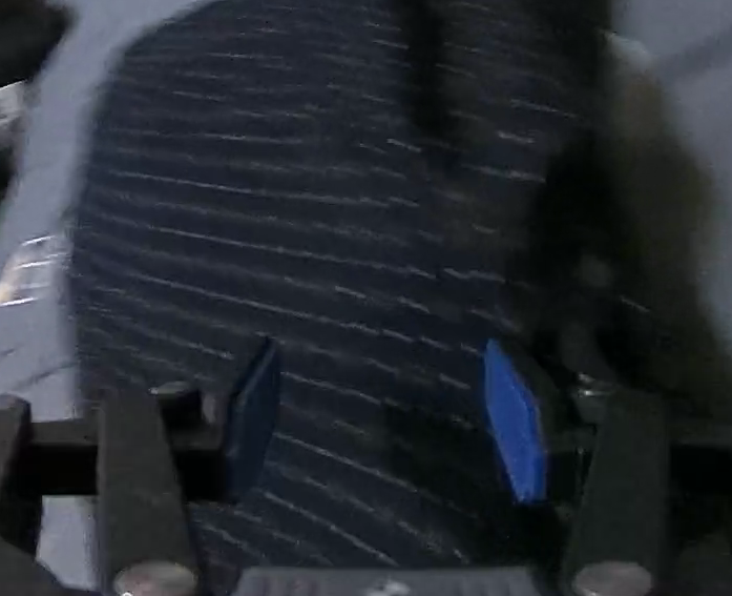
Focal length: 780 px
The spot at pixel x=300, y=315 has a depth from the camera of 0.20 meters.
The Euclidean distance from the spot at pixel x=539, y=489 to the spot at pixel x=257, y=131 measures 0.17 meters.
From where the picture was taken, the spot at pixel x=539, y=489 is about 0.09 meters away.
Seen from the camera, the spot at pixel x=677, y=68 lies at a depth of 0.20 meters.
From the camera's viewpoint, the farther of the spot at pixel x=574, y=248 and the spot at pixel x=193, y=411 is the spot at pixel x=574, y=248.
The distance between the lens and the spot at pixel x=257, y=131 is 0.23 meters.
